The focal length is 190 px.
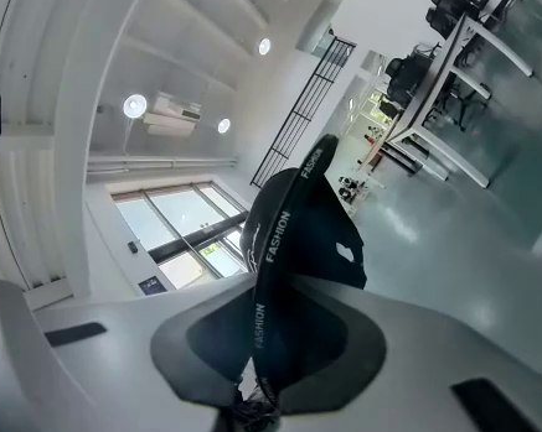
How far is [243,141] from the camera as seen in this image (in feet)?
23.526

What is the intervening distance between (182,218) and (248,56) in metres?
6.727

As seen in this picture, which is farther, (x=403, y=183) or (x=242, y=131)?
(x=242, y=131)

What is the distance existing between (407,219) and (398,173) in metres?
2.063

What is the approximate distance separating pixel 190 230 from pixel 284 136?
15.125 ft

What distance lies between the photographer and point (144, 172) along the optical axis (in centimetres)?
422.9

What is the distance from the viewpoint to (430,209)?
166.0 cm

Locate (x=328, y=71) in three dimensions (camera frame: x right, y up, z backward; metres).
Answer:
(2.041, 5.033, -5.232)

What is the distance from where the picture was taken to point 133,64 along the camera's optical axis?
3016 millimetres

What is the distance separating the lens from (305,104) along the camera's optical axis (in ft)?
19.148

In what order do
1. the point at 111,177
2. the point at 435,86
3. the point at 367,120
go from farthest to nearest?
1. the point at 367,120
2. the point at 111,177
3. the point at 435,86

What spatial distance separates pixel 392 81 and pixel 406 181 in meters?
1.811

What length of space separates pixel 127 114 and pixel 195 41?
3.274 m

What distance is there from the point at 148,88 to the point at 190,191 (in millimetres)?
3255

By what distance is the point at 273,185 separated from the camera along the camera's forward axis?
0.488 ft

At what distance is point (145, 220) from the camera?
3.743 metres

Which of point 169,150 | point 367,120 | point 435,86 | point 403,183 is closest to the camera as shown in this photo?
point 435,86

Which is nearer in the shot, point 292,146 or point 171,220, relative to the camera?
point 171,220

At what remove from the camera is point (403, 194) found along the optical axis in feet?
9.004

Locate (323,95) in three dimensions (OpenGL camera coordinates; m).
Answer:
(1.826, 4.109, -5.516)

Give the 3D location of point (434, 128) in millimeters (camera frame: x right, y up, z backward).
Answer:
(3118, 1539, -2608)

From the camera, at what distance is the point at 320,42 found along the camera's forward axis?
519.6 centimetres

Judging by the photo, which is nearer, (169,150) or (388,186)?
(388,186)
